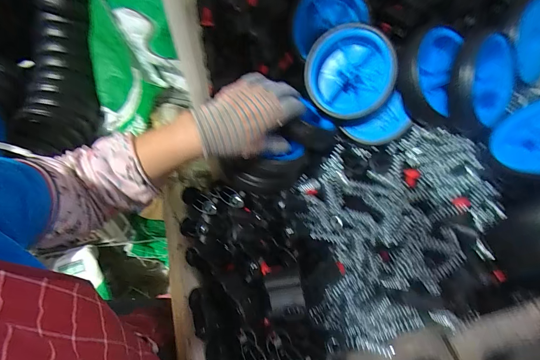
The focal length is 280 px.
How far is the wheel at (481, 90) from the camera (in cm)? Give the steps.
Endpoints: (494, 30), (470, 138)
Physical size ≈ 15.4 cm
Size in pixels = √((494 - 470)² + (138 - 30)²) = 111 px
Depth = focal length × physical size / size in pixels = 280 × 15.4 / 111 = 38.8 cm
